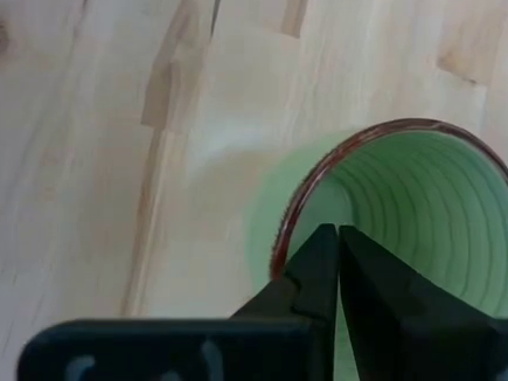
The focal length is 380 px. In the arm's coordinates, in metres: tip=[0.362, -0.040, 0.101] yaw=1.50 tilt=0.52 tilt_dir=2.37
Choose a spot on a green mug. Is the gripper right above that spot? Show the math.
Green mug: pixel (405, 178)
Spot straight below the gripper: (261, 220)
Error right in the image: about 0.046 m
Error up in the image: about 0.020 m
Image right, in the arm's axes = (cos(yaw), sin(yaw)) = (cos(1.50), sin(1.50)) = (0.071, 0.997)
Image up, in the arm's axes = (-sin(yaw), cos(yaw)) = (-0.997, 0.071)
Move = error right * image right + error up * image up = 0.046 * (0.071, 0.997) + 0.020 * (-0.997, 0.071) = (-0.017, 0.047) m
New position = tip + move = (0.362, -0.040) + (-0.017, 0.047) = (0.345, 0.007) m
Length of the move = sqrt((-0.017)^2 + 0.047^2) = 0.050 m
Lined up (within 0.02 m)? 0.050 >= 0.02, so no
